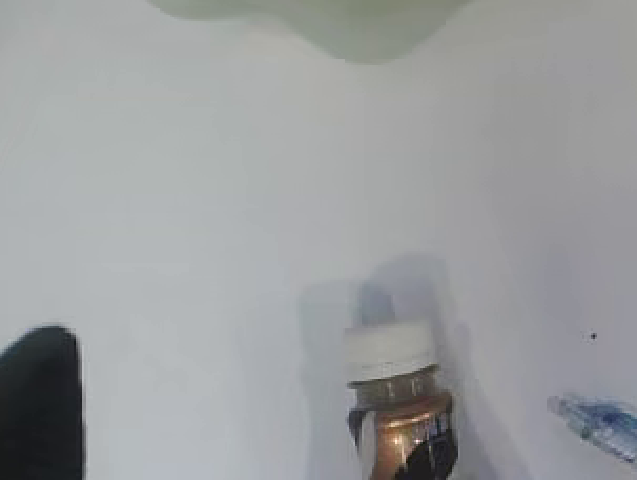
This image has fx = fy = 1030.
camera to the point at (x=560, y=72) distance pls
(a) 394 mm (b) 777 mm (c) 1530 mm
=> (a) 394 mm
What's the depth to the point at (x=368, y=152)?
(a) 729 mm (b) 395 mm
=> (b) 395 mm
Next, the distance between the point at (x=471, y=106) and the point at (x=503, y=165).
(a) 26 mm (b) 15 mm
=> (a) 26 mm
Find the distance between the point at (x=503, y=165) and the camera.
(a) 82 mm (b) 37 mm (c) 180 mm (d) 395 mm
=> (d) 395 mm
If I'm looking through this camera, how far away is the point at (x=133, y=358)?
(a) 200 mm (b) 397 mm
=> (b) 397 mm
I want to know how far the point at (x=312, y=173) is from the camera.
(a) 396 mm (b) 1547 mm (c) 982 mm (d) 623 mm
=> (a) 396 mm
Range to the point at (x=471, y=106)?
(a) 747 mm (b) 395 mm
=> (b) 395 mm
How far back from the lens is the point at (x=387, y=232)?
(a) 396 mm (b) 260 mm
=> (a) 396 mm
